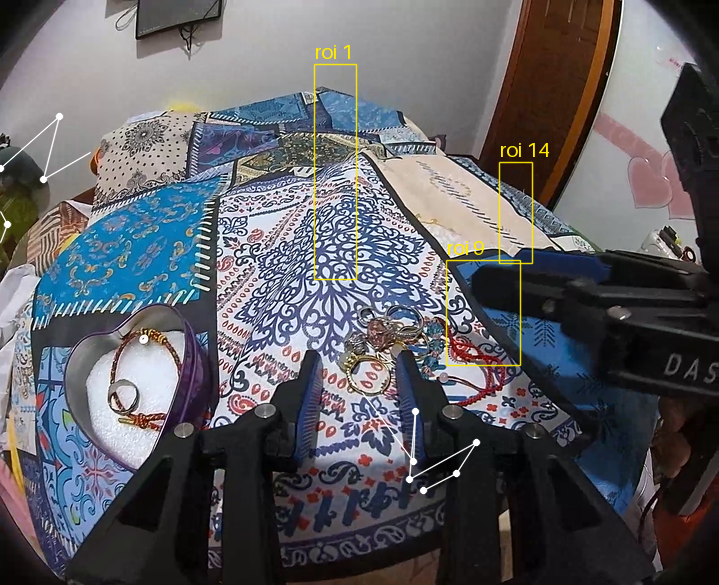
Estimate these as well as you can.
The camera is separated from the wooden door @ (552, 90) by 106 centimetres.
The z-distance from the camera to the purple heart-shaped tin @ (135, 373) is 11 centimetres.
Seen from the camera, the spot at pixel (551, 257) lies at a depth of 13 centimetres.
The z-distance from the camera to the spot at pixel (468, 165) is 37 centimetres.
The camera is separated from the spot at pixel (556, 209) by 100 centimetres.
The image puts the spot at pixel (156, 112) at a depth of 45 centimetres.
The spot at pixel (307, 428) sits 8 centimetres from the camera.
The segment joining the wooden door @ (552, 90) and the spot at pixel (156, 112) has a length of 200 centimetres.
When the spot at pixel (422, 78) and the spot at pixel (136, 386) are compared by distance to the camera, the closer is the spot at pixel (136, 386).
